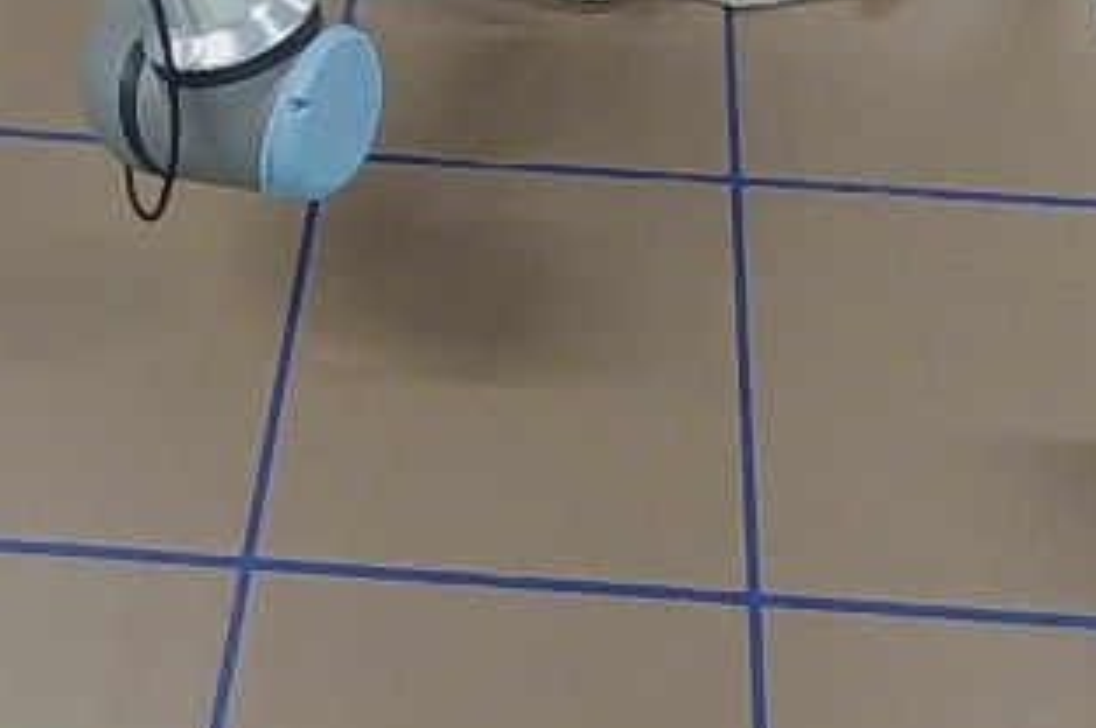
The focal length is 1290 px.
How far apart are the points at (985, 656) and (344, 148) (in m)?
0.620
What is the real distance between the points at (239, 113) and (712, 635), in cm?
53.9
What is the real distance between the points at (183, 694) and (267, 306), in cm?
33.4
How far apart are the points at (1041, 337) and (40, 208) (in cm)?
92.1
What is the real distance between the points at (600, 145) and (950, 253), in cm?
34.1
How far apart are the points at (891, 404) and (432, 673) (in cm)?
44.4
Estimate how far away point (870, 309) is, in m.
1.158
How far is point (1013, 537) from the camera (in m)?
1.036
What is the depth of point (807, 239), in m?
1.201
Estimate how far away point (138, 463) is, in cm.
106.8
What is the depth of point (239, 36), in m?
0.795
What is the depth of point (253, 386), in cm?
111.5
